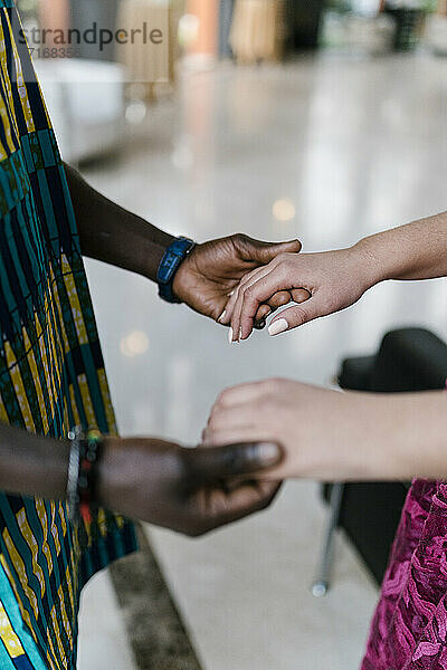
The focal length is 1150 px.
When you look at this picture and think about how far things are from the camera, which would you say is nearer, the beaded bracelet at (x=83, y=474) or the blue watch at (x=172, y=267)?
the beaded bracelet
